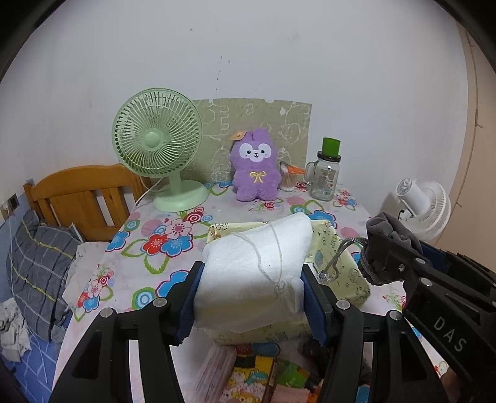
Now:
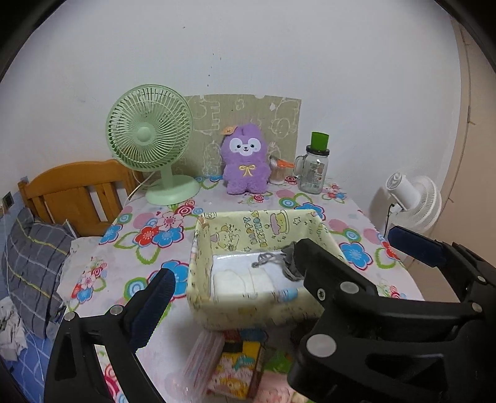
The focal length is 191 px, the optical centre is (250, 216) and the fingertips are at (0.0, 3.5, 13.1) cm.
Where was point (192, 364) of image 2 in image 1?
[203, 378]
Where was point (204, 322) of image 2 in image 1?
[215, 336]
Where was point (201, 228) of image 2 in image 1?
[213, 239]
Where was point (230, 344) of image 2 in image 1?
[241, 358]
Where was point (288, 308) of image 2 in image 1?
[302, 323]
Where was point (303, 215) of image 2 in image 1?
[316, 226]
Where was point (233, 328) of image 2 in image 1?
[245, 342]
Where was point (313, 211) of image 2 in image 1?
[327, 221]
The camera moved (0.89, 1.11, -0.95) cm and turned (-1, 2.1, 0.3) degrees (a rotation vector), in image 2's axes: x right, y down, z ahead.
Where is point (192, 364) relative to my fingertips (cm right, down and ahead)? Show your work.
In image 1: (203, 378)
Lens distortion: too large to triangulate
Depth ≈ 17.0 cm
Right of the camera ≈ -6.9 cm
Down from the camera ≈ 17.7 cm
Offset = (right, down, depth) - fingertips = (-6.9, 17.7, 17.0) - (0.0, 3.5, 13.1) = (-6.9, 14.2, 3.9) cm
Is that point where the fingertips would close? no
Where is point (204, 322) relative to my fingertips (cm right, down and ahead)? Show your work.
In image 1: (215, 336)
Lens distortion: too large to triangulate
Depth ≈ 19.7 cm
Right of the camera ≈ -5.4 cm
Down from the camera ≈ 12.5 cm
Offset = (right, down, depth) - fingertips = (-5.4, 12.5, 19.7) - (0.0, 3.5, 13.1) = (-5.4, 9.0, 6.6) cm
Is that point where the fingertips would close? no
